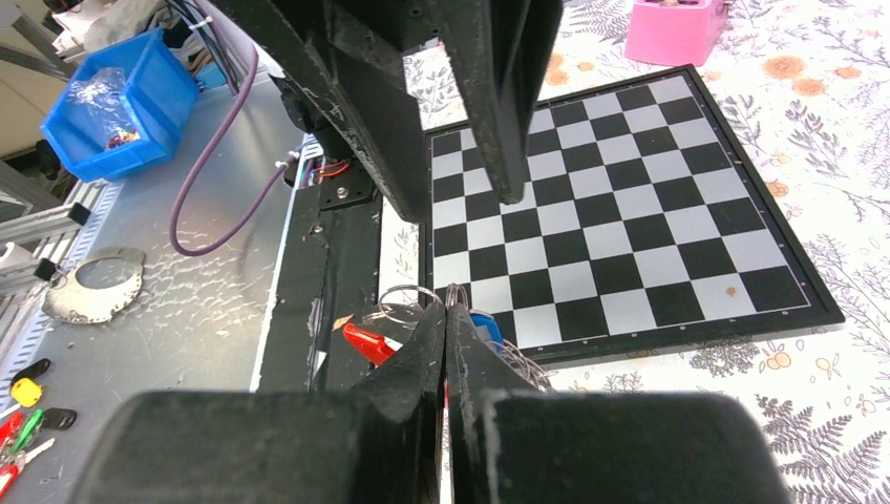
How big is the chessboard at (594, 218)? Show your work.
Real span ≈ 30.9 cm
Edge pixels: (424, 244), (768, 193)
Span in the image = sqrt((768 - 424)^2 + (244 - 193)^2) = 348 px
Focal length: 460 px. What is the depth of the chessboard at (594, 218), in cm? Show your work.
Depth = focal length * real span / span in the image = 460 * 30.9 / 348 = 40.8 cm
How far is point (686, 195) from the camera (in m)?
0.405
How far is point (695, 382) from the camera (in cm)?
33.8
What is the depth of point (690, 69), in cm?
48.9
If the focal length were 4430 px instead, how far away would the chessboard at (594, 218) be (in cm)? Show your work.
Depth = focal length * real span / span in the image = 4430 * 30.9 / 348 = 393.4 cm
